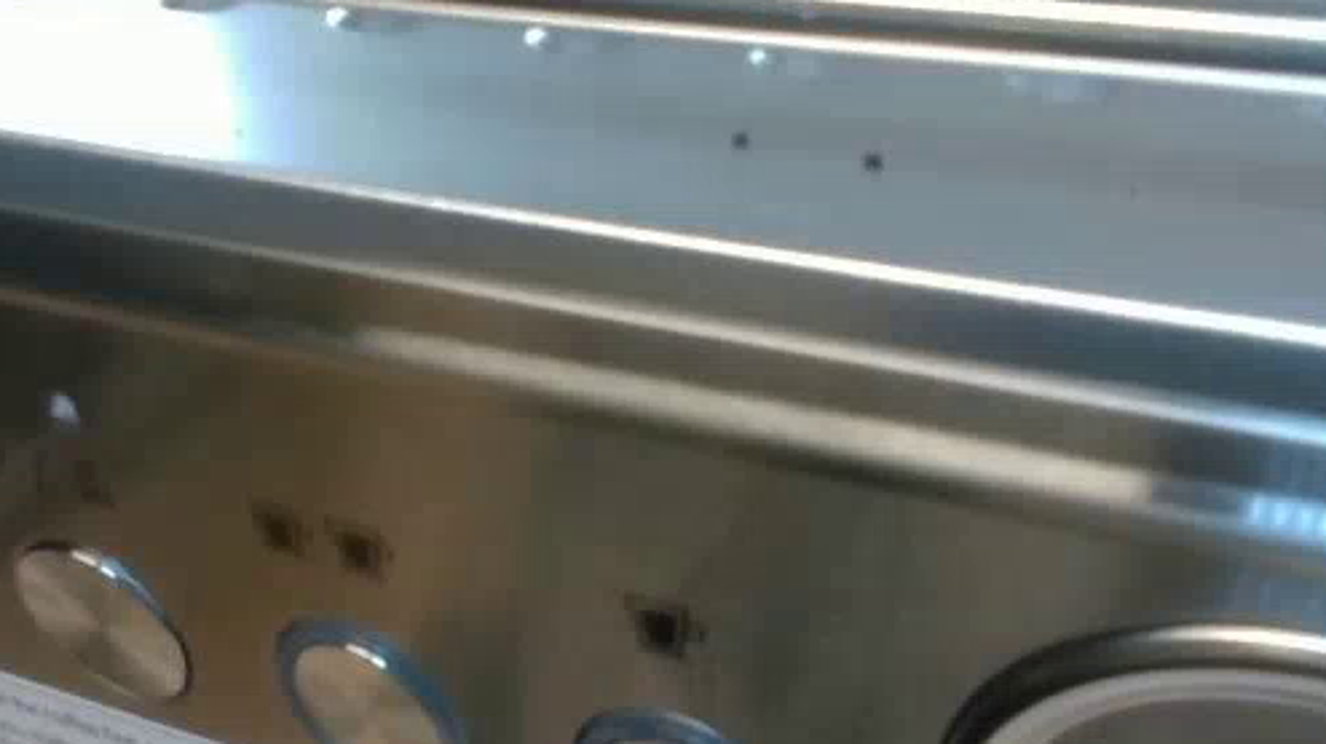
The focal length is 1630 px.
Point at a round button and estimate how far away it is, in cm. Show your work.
Location: (79, 595)
Edge pixels: (24, 551), (185, 680)
Size in the image = sqrt((185 - 24)^2 + (680 - 551)^2) = 206 px
Actual size ≈ 1.9 cm
Distance = focal length * actual size / size in the image = 1630 * 1.9 / 206 = 15.0 cm
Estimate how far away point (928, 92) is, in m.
0.11
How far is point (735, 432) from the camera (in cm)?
10.7
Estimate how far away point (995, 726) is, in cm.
11.1
